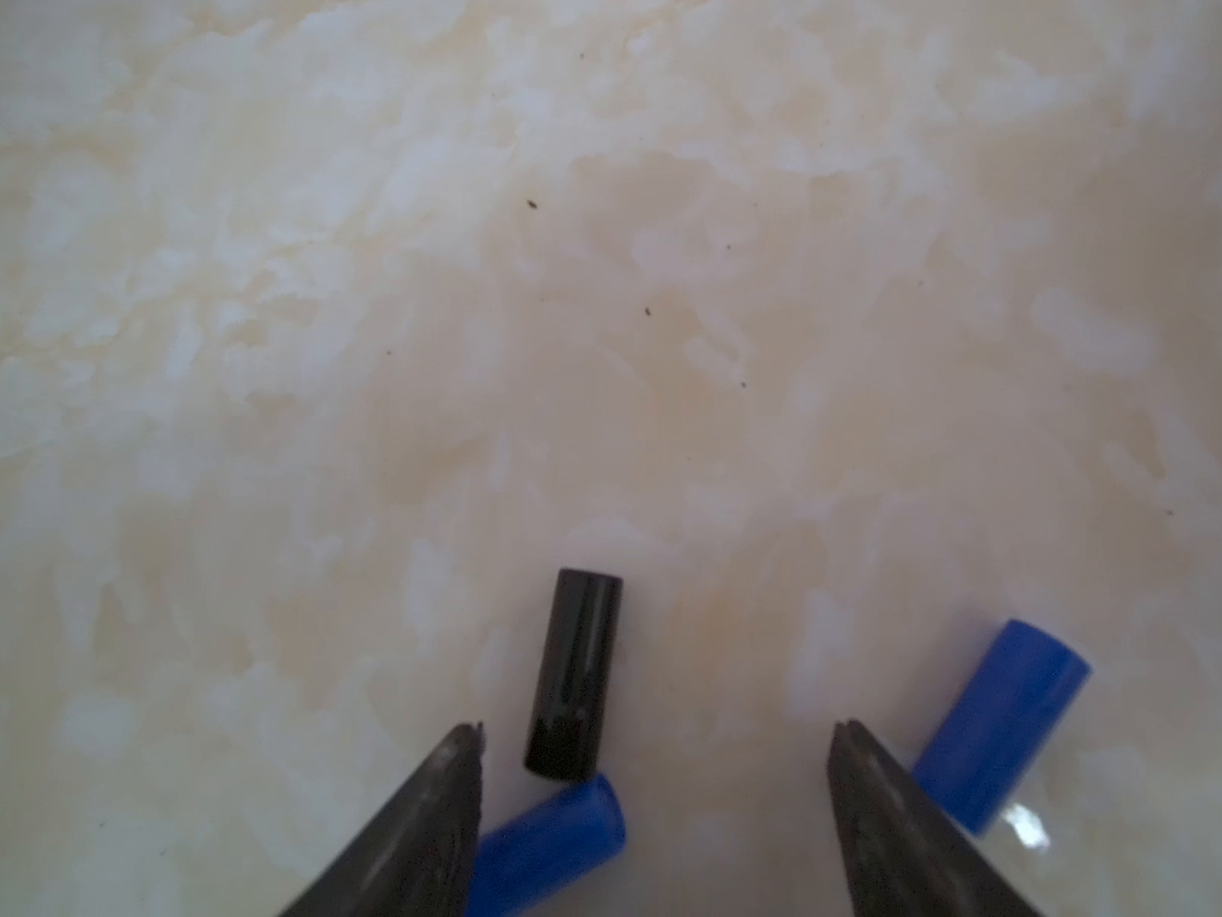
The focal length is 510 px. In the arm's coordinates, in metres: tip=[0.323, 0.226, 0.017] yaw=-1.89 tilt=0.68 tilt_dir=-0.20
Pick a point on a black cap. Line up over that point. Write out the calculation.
Black cap: pixel (564, 740)
Where the gripper would land: (652, 740)
Offset right in the image ≈ -0.015 m
Offset up in the image ≈ 0.002 m
Image right, in the arm's axes = (cos(yaw), sin(yaw)) = (cos(-1.89), sin(-1.89)) = (-0.314, -0.949)
Image up, in the arm's axes = (-sin(yaw), cos(yaw)) = (0.949, -0.314)
Move = offset right · image right + offset up · image up = -0.015 · (-0.314, -0.949) + 0.002 · (0.949, -0.314) = (0.007, 0.014) m
New position = tip + move = (0.323, 0.226) + (0.007, 0.014) = (0.330, 0.240) m
Distance to move = √(0.007² + 0.014²) = 0.016 m
Already lined up (within 0.02 m)? 0.016 < 0.02, so yes
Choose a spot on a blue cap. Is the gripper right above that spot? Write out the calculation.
Blue cap: pixel (1017, 695)
Where the gripper would land: (652, 740)
Offset right in the image ≈ 0.065 m
Offset up in the image ≈ 0.010 m
Image right, in the arm's axes = (cos(yaw), sin(yaw)) = (cos(-1.89), sin(-1.89)) = (-0.314, -0.949)
Image up, in the arm's axes = (-sin(yaw), cos(yaw)) = (0.949, -0.314)
Move = offset right · image right + offset up · image up = 0.065 · (-0.314, -0.949) + 0.010 · (0.949, -0.314) = (-0.011, -0.065) m
New position = tip + move = (0.323, 0.226) + (-0.011, -0.065) = (0.312, 0.161) m
Distance to move = √((-0.011)² + (-0.065)²) = 0.066 m
Lined up (within 0.02 m)? 0.066 ≥ 0.02, so no
